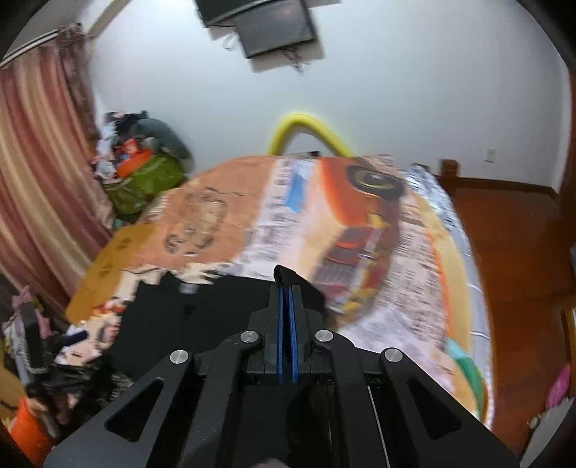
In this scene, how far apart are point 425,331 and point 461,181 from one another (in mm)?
1448

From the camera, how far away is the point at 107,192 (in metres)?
1.387

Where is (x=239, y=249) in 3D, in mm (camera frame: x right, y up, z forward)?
(-82, -21, 444)

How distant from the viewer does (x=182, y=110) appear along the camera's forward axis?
1.255 metres

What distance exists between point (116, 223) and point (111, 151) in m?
0.595

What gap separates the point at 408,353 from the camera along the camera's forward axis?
180mm

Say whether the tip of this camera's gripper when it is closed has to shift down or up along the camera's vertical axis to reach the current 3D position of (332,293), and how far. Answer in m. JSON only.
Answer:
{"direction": "down", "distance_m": 0.033}

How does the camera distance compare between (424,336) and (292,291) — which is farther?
(424,336)

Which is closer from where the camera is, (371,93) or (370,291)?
(370,291)

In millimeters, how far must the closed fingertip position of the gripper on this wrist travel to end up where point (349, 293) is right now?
166

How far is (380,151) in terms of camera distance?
3.834ft

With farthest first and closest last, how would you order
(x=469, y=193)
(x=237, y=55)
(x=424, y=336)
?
(x=469, y=193), (x=237, y=55), (x=424, y=336)

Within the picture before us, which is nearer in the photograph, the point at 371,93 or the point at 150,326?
the point at 150,326

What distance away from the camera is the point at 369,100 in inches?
38.25

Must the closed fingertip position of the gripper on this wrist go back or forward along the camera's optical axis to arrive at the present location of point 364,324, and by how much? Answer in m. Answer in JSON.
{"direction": "forward", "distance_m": 0.104}

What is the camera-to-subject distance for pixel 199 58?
96.1 centimetres

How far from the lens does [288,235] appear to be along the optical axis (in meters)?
0.388

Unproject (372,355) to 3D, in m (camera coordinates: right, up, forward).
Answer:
(0.033, -0.041, 0.066)

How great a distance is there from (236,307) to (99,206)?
181.0 cm

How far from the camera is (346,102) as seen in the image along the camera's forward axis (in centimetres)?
102.0

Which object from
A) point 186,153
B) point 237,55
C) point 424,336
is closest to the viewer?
point 424,336

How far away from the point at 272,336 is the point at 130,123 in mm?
1709

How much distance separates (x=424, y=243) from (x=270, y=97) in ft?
3.867

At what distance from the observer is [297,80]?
0.995m

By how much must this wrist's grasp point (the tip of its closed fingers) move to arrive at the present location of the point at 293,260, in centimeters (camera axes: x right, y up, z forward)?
(1.8, 0.5, 20.0)

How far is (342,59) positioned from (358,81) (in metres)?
0.150

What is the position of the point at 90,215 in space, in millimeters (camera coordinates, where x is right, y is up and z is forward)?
(-1479, 186, 1247)
